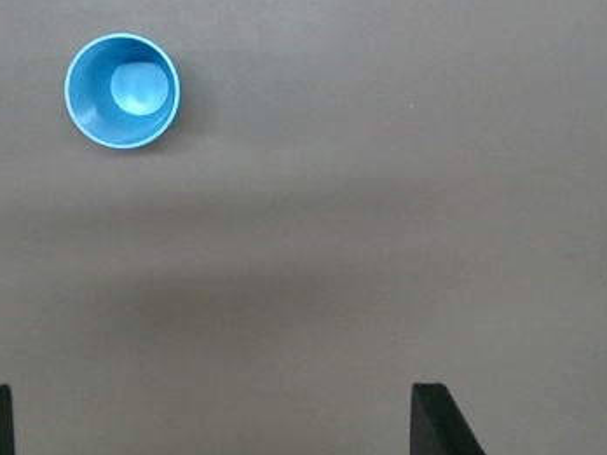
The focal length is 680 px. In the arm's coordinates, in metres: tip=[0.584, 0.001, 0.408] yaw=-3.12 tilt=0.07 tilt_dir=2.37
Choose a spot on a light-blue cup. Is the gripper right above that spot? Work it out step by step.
Light-blue cup: at (121, 79)
Where the gripper would land: (219, 149)
Gap right in the image: about -0.078 m
Gap up in the image: about 0.062 m
Image right, in the arm's axes = (cos(yaw), sin(yaw)) = (cos(-3.12), sin(-3.12)) = (-1.000, -0.022)
Image up, in the arm's axes = (-sin(yaw), cos(yaw)) = (0.022, -1.000)
Move = gap right * image right + gap up * image up = -0.078 * (-1.000, -0.022) + 0.062 * (0.022, -1.000) = (0.079, -0.060) m
New position = tip + move = (0.584, 0.001) + (0.079, -0.060) = (0.663, -0.059) m
Length of the move = sqrt(0.079^2 + (-0.060)^2) = 0.099 m
Lined up (within 0.02 m)? 0.099 >= 0.02, so no
